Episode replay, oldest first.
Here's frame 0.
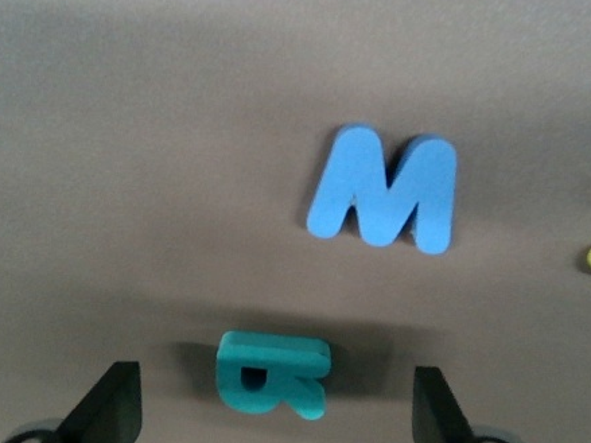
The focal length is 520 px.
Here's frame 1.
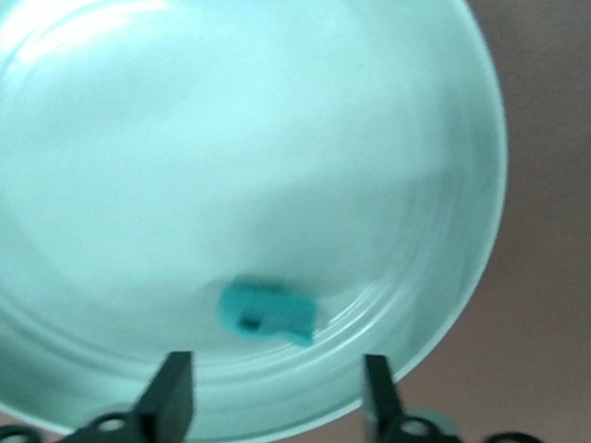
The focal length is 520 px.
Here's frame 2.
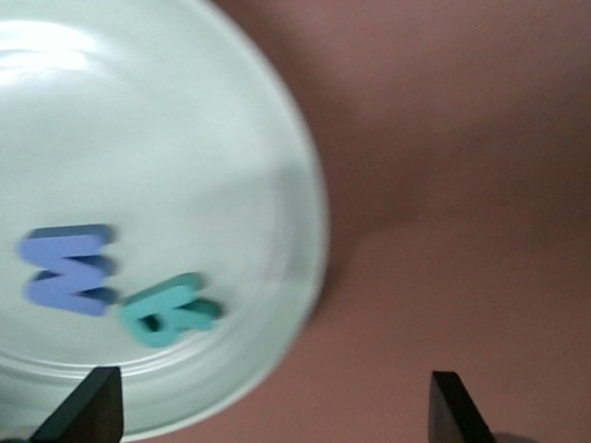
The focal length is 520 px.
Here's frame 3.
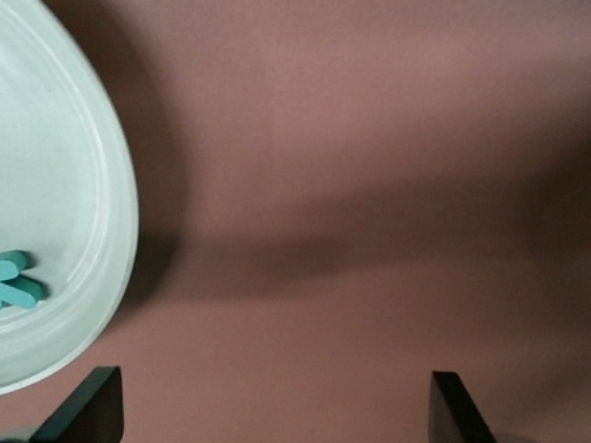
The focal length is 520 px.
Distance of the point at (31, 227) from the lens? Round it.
Looks like 21 centimetres.

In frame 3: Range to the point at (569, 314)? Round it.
About 24 centimetres.

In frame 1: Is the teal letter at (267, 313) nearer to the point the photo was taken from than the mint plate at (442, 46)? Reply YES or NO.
NO.

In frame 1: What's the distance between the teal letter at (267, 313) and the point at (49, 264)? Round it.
Approximately 8 centimetres.

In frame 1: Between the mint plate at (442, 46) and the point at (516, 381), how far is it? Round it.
I'd say 16 centimetres.

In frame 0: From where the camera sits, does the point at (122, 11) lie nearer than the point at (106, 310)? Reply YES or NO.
YES.

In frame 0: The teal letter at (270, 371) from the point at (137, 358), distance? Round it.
I get 4 centimetres.

